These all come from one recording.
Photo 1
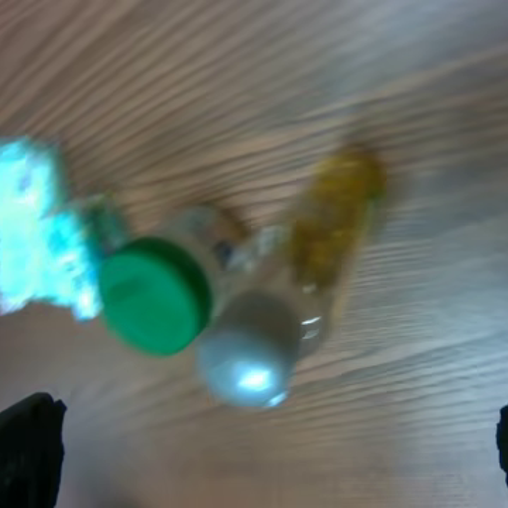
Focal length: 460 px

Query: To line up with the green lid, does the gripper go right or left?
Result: left
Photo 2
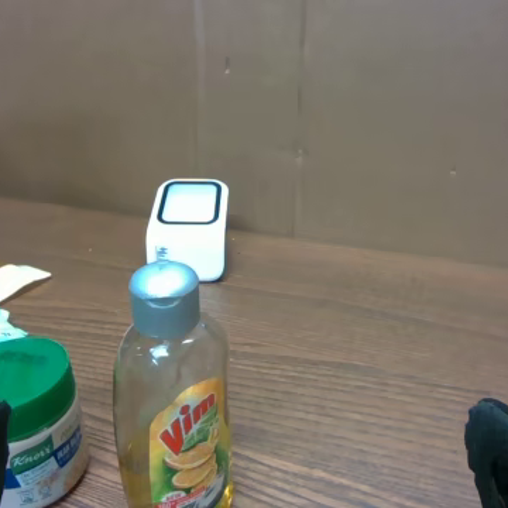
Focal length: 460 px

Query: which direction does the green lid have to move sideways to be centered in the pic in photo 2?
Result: right
